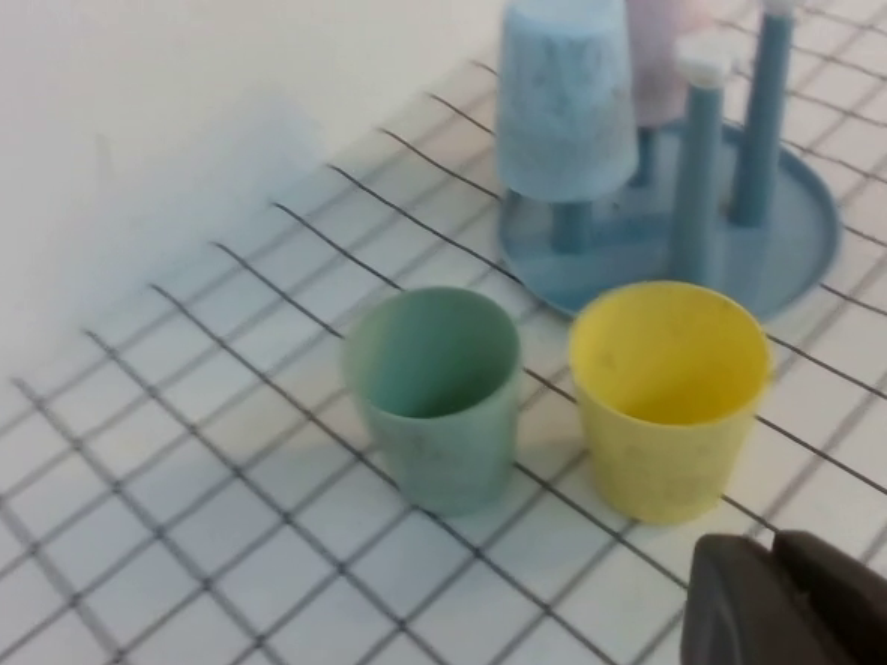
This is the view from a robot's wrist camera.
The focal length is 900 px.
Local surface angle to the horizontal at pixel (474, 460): 80 deg
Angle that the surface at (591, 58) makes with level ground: 77 deg
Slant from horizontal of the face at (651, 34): 83 deg
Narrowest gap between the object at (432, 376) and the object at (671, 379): 2.1 cm
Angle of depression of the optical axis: 45 deg
